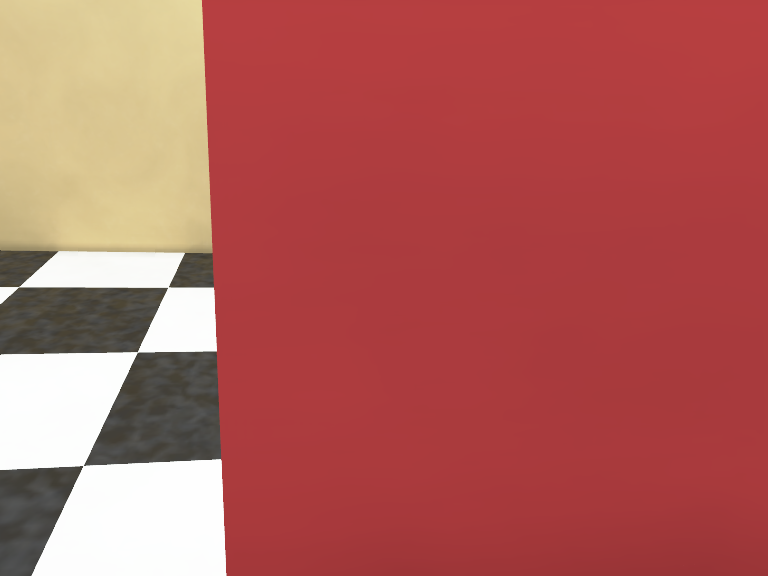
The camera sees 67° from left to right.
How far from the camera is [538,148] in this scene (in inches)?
11.89

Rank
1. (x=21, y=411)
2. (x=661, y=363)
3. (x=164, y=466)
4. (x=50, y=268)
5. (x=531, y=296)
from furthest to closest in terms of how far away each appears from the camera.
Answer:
1. (x=50, y=268)
2. (x=21, y=411)
3. (x=164, y=466)
4. (x=661, y=363)
5. (x=531, y=296)

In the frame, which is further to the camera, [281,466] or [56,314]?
[56,314]

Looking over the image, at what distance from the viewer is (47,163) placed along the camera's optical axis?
7.449 feet

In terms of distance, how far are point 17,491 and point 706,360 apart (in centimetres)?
124.6

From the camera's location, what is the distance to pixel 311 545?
0.378 m

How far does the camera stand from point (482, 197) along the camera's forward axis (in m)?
0.307

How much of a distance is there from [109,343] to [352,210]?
162.8 cm

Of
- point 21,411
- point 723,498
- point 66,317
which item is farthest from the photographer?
point 66,317

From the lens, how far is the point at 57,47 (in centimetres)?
212.9

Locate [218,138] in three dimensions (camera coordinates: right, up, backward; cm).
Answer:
(-7.8, 7.1, -27.5)

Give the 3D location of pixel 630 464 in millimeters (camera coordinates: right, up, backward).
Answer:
(169, -121, -397)

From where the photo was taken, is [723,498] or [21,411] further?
[21,411]

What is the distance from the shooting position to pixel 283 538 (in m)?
0.372

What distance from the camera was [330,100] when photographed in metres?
0.276

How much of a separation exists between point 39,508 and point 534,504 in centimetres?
106.3

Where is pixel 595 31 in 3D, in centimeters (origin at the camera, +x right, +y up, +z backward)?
(10.4, 12.6, -28.4)

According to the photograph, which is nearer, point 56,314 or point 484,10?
point 484,10

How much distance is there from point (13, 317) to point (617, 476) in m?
1.942

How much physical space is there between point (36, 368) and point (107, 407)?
0.304m

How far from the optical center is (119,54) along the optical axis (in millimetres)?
2170

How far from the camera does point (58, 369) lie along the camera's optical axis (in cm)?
155.5

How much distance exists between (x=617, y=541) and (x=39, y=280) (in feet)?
7.259
